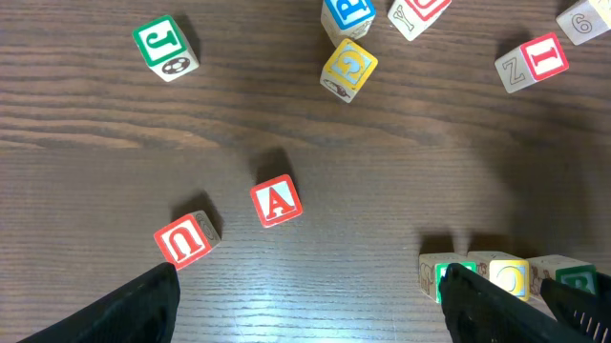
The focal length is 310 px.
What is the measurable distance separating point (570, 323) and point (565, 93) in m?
0.18

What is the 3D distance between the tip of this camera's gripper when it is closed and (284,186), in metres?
0.12

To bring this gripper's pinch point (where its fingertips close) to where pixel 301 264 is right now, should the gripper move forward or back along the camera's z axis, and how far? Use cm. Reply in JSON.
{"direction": "forward", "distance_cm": 15.0}

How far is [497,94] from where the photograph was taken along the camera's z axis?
10.18 inches

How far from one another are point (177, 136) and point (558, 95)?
1.050ft

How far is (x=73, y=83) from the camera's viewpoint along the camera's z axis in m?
0.24

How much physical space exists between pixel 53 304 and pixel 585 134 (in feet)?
1.48

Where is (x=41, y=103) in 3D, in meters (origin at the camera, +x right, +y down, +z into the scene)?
(-0.209, -0.054, 0.241)

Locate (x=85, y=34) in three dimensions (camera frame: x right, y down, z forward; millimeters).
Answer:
(-178, -110, 245)

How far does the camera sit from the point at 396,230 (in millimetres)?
250

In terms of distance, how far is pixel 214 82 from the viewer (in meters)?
0.25

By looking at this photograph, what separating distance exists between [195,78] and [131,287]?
0.21 metres

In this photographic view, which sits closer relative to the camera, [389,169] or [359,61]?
[359,61]

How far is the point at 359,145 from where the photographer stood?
251mm

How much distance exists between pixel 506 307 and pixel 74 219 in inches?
11.10

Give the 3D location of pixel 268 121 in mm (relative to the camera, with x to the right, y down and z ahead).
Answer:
(-31, -41, 249)

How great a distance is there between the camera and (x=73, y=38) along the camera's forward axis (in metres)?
0.24

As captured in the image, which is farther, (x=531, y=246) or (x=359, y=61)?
(x=531, y=246)

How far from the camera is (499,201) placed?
254mm

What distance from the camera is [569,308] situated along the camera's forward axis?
7.79 inches

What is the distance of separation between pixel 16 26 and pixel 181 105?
0.14 m

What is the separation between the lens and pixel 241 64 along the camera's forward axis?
25.0 centimetres

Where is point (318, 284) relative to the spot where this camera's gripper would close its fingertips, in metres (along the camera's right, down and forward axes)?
(0.009, 0.055, 0.149)

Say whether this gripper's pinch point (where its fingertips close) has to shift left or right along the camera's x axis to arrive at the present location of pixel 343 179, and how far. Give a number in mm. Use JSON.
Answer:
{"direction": "right", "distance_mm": 29}
